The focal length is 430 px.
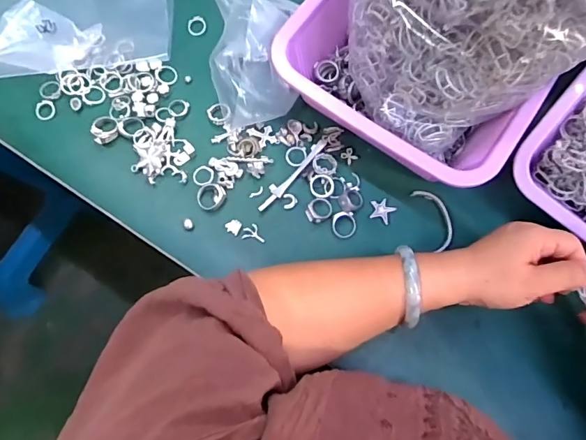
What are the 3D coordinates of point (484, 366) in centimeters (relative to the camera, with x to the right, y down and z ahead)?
(17.6, 13.4, 39.7)

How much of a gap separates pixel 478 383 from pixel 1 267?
3.215ft

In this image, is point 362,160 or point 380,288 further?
point 362,160

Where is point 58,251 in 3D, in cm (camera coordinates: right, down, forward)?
(-56.5, 7.5, 104.0)

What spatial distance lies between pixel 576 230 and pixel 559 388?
5.57 inches

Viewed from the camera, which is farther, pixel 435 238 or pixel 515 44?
pixel 435 238

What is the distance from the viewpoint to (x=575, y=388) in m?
0.385

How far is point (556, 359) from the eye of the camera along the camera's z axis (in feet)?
1.273

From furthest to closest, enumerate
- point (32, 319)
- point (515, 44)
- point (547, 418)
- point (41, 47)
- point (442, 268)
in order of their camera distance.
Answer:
point (32, 319), point (41, 47), point (547, 418), point (442, 268), point (515, 44)

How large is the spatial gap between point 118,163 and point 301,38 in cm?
21.6

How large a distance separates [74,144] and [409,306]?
35.4 cm

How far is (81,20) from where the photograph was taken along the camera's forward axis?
46.6cm

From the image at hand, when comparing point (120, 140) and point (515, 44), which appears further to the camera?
point (120, 140)

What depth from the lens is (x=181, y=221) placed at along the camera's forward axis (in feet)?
1.356

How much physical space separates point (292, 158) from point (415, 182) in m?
0.125

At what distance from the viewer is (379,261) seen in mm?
353

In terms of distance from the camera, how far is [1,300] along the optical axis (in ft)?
3.249

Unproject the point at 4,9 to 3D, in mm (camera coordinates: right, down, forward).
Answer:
(-316, -230, 474)

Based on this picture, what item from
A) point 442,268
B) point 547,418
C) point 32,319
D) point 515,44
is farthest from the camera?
point 32,319

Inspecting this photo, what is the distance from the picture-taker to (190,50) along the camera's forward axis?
0.470 metres

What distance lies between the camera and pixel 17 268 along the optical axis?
98.1 cm

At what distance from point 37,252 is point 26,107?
672mm

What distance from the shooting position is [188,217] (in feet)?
1.358
